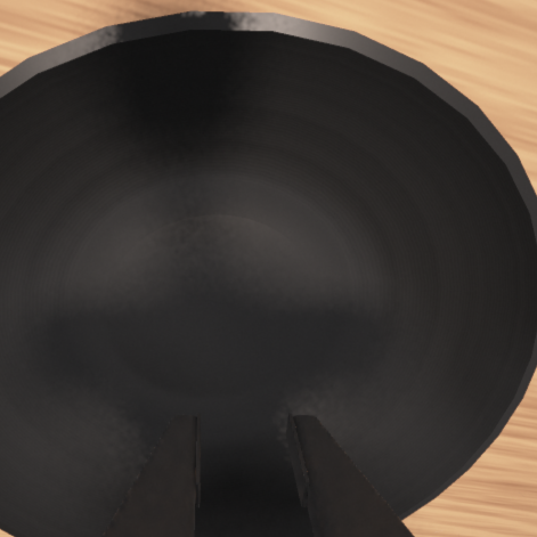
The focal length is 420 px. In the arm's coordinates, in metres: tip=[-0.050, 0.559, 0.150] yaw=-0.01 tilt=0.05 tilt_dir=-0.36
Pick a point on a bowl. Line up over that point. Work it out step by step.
Bowl: at (204, 278)
Where the gripper would land: (223, 296)
Offset right in the picture ~ -0.006 m
Offset up in the picture ~ 0.007 m
Picture right, in the arm's axes = (cos(yaw), sin(yaw)) = (cos(-0.01), sin(-0.01)) = (1.000, -0.010)
Picture up, in the arm's axes = (-sin(yaw), cos(yaw)) = (0.010, 1.000)
Move = offset right * picture right + offset up * picture up = -0.006 * (1.000, -0.010) + 0.007 * (0.010, 1.000) = (-0.006, 0.007) m
Goal = tip + move = (-0.050, 0.559) + (-0.006, 0.007) = (-0.056, 0.566) m
Distance to move = sqrt((-0.006)**2 + 0.007**2) = 0.009 m
Lined up before moving (within 0.02 m)? 0.009 < 0.02, so yes
